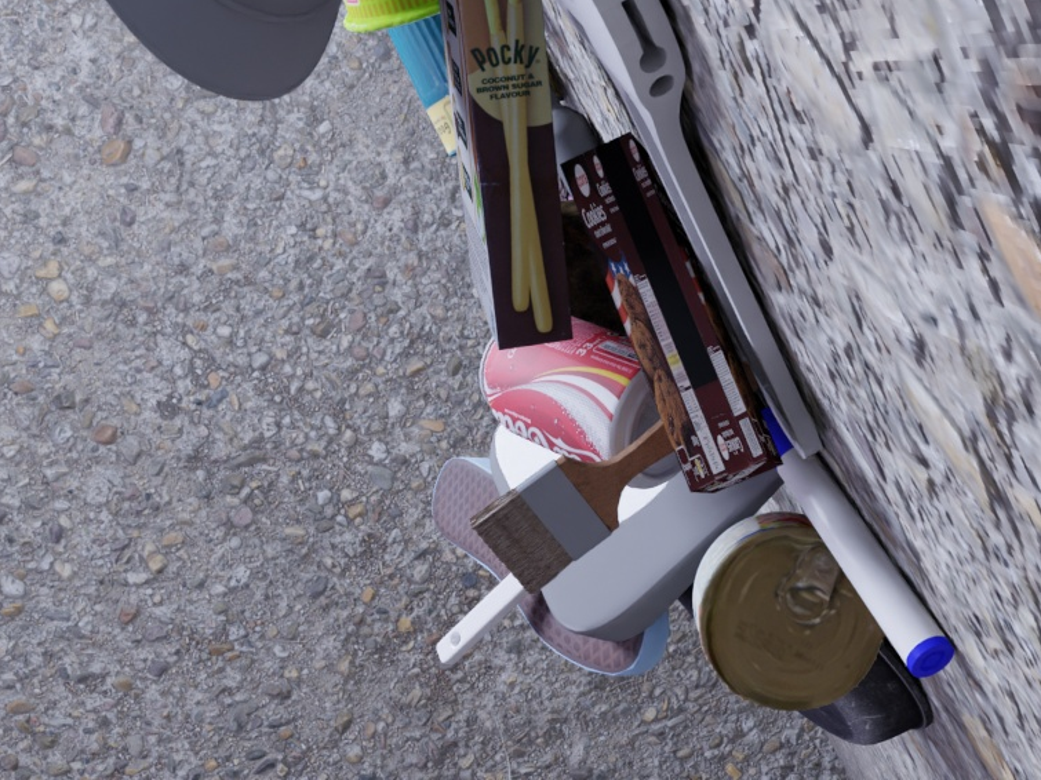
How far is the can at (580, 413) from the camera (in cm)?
59.7
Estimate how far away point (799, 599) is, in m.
0.569
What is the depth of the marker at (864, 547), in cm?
52.6
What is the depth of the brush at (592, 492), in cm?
54.1
